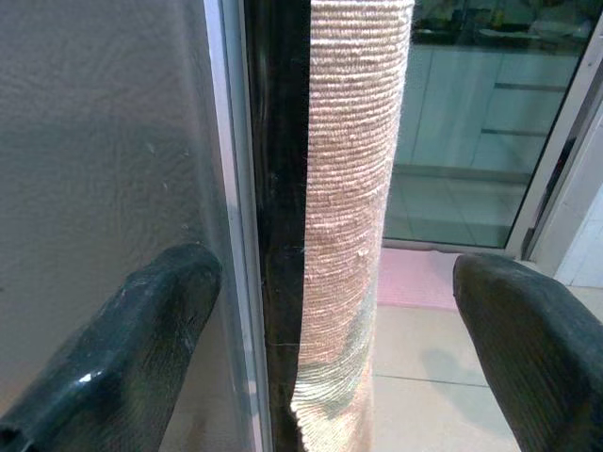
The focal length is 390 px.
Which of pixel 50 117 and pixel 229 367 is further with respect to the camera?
pixel 229 367

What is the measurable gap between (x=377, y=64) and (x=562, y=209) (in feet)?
4.53

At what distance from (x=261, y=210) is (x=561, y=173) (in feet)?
4.53

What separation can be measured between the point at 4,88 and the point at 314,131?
0.225 ft

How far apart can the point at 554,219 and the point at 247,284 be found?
4.621 feet

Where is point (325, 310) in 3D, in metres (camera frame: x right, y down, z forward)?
(0.006, 0.024, 0.110)

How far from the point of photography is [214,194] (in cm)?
9.3

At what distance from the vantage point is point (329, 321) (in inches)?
4.45

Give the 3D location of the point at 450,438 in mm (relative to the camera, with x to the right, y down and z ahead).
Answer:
(329, 472, 852)

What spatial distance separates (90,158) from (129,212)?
1.6cm

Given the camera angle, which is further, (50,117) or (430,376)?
(430,376)

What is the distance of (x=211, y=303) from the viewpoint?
10.1cm

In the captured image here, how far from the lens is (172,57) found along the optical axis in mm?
78

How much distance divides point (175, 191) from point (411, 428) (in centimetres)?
94.3

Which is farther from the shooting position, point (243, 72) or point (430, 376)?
point (430, 376)

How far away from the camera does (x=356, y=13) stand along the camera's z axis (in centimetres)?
7.2

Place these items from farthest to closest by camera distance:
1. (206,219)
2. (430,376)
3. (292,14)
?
(430,376), (206,219), (292,14)

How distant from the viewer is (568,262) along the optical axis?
1216 mm

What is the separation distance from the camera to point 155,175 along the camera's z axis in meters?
0.09

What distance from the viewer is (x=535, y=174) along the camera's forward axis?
119.6 cm

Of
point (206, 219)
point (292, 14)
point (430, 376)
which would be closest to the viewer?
point (292, 14)

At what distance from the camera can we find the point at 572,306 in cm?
6.7

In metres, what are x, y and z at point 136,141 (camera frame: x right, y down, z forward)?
(-0.039, -0.020, 0.087)
